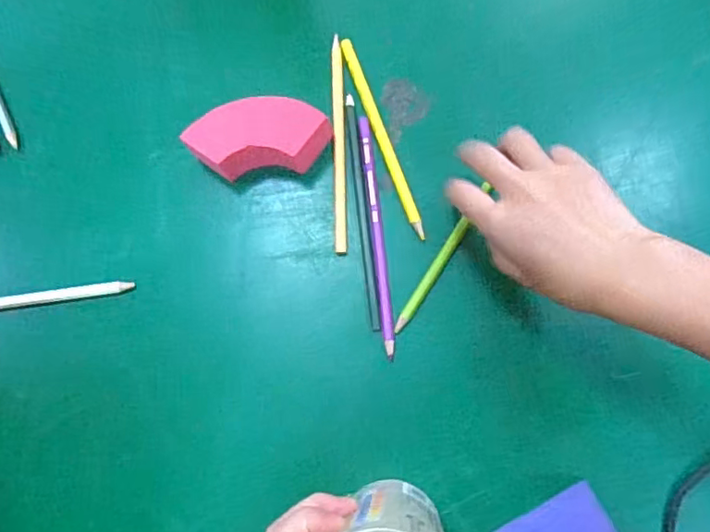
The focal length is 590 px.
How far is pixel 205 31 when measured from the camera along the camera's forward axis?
0.47 m

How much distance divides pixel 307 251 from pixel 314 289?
1.07 inches

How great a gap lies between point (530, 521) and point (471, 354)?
0.11m

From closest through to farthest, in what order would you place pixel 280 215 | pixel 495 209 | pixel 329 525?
pixel 329 525 → pixel 495 209 → pixel 280 215

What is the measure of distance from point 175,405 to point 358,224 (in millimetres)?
173

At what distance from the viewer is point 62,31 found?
1.532ft

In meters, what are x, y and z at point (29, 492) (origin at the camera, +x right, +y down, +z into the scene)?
(-0.212, 0.148, 0.395)

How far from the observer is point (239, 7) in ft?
1.57

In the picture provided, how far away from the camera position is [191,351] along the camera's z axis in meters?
0.41

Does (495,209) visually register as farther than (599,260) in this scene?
Yes

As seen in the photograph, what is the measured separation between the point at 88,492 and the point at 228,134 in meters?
0.25

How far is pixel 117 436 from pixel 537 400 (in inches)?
11.02

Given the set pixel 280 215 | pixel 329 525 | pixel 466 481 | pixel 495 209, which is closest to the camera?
pixel 329 525

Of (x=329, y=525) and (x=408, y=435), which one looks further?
(x=408, y=435)

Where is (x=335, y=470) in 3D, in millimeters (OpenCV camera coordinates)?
(-13, 132, 381)

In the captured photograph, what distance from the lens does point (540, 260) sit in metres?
0.30

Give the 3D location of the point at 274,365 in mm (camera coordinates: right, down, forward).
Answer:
(-54, 67, 401)

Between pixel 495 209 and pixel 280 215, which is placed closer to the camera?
pixel 495 209

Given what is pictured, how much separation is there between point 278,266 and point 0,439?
217 millimetres

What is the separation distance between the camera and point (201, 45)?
0.46 m

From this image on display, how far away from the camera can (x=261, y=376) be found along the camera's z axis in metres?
0.40

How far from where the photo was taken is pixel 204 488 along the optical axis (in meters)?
0.39

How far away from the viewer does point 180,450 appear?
0.39 metres
